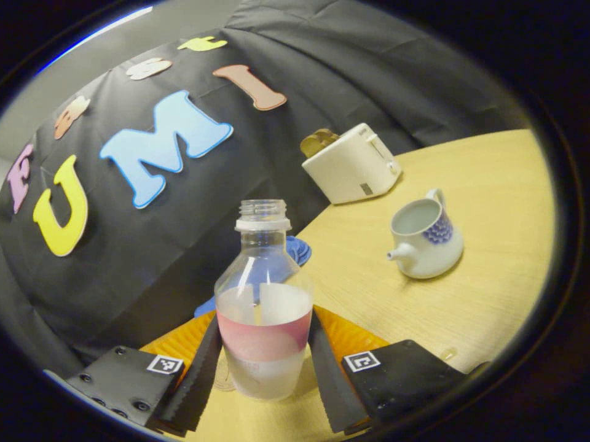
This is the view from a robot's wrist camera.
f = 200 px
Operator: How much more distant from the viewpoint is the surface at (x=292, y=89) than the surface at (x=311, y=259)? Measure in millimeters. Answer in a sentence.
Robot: The surface at (x=292, y=89) is farther by 152 millimeters.
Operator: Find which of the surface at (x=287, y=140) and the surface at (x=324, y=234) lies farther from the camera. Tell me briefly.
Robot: Looks like the surface at (x=287, y=140).
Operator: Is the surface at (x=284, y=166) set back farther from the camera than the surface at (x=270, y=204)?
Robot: yep
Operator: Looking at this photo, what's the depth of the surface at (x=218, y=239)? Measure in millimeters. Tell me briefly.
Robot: 497 millimeters from the camera.
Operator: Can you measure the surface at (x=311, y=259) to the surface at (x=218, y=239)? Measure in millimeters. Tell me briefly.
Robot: Close to 261 millimeters.
